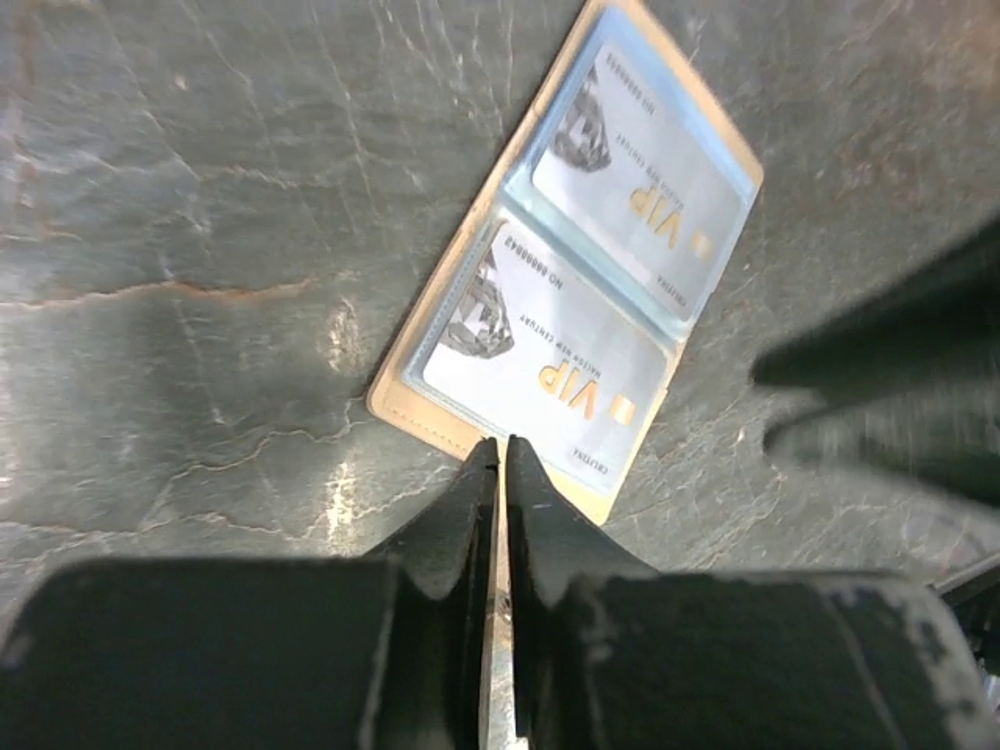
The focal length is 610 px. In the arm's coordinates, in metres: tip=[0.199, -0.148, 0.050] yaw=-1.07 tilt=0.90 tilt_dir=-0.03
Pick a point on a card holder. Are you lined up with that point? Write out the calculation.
Card holder: pixel (410, 403)
Going straight down, the gripper lands at: (428, 429)
Gap right in the picture ≈ -0.006 m
Gap up in the picture ≈ 0.008 m
Picture right, in the arm's axes = (cos(yaw), sin(yaw)) = (cos(-1.07), sin(-1.07)) = (0.480, -0.877)
Picture up, in the arm's axes = (-sin(yaw), cos(yaw)) = (0.877, 0.480)
Move = gap right × picture right + gap up × picture up = -0.006 × (0.480, -0.877) + 0.008 × (0.877, 0.480) = (0.004, 0.009) m
Goal = tip + move = (0.199, -0.148) + (0.004, 0.009) = (0.203, -0.139) m
Distance to move = √(0.004² + 0.009²) = 0.010 m
Lined up (within 0.02 m)? 0.010 < 0.02, so yes
